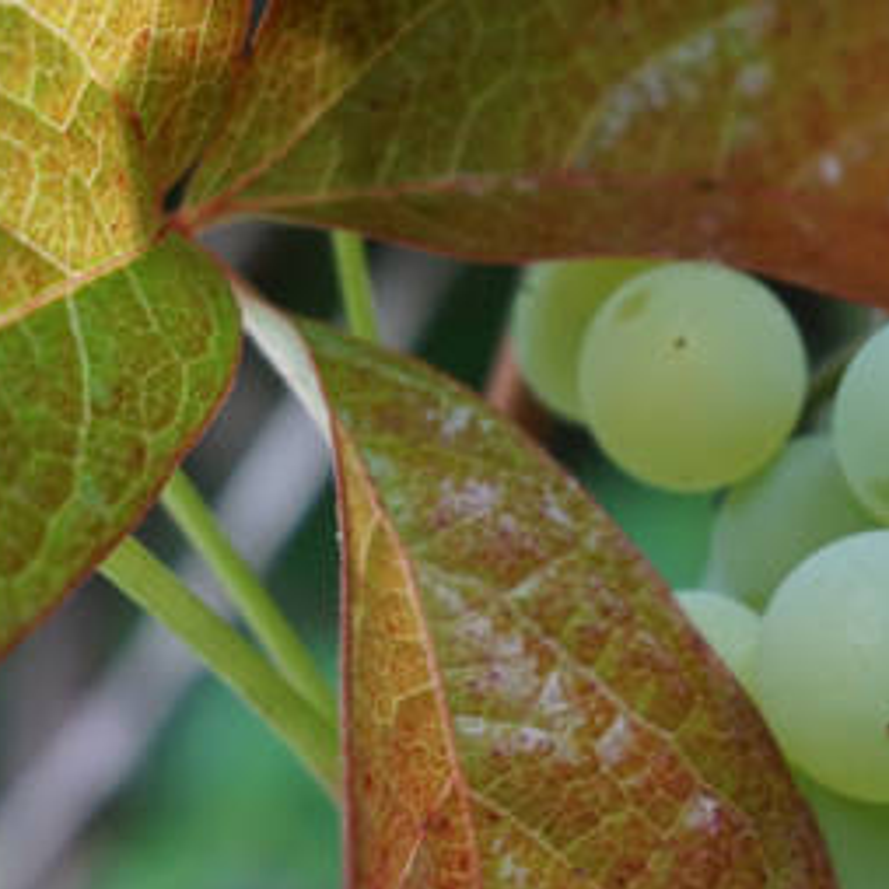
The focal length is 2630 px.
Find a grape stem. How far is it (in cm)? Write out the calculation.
Location: (229, 656)
Endpoints: (117, 547), (337, 764)
Span in the image = √((337 − 117)² + (764 − 547)²) = 309 px
Real span ≈ 1.6 cm
Distance = focal length × real span / span in the image = 2630 × 1.6 / 309 = 13.6 cm
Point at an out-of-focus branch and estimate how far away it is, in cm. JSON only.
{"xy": [89, 743], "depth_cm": 26.3}
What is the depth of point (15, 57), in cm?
11.6
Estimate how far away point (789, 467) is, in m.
0.136
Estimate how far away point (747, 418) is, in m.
0.134
